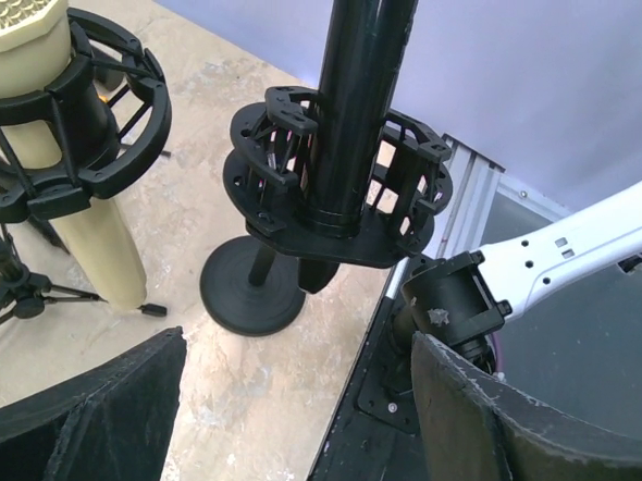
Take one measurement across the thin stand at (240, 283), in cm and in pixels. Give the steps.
Real size ≈ 10.8 cm
Opposite edges: (204, 265), (299, 313)
Size in the image = sqrt((299 - 204)^2 + (313 - 265)^2) = 106 px
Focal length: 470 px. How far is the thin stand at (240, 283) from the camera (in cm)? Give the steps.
Distance = focal length * real size / size in the image = 470 * 10.8 / 106 = 47.9 cm
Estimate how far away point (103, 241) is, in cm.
22.9
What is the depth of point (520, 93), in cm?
56.4
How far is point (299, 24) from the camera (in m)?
0.597
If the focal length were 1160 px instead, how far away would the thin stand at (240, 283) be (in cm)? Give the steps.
Distance = focal length * real size / size in the image = 1160 * 10.8 / 106 = 118.2 cm
